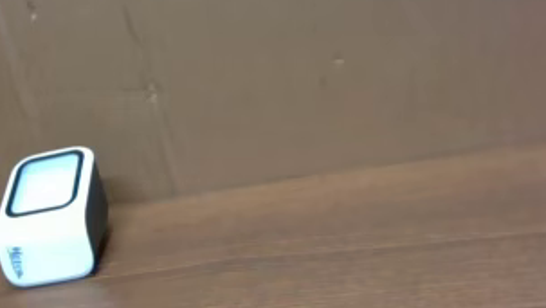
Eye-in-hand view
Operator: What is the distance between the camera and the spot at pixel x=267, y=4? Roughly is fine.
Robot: Approx. 22 inches.
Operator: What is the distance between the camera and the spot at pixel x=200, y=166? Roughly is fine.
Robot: Approx. 25 inches.
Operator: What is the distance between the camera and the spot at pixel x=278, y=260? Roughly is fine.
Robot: Approx. 19 inches.
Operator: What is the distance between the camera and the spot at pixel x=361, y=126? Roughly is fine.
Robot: Approx. 24 inches.
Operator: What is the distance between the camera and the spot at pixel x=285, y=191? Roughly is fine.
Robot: Approx. 24 inches.
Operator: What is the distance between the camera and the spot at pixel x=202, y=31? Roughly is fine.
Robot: Approx. 23 inches.
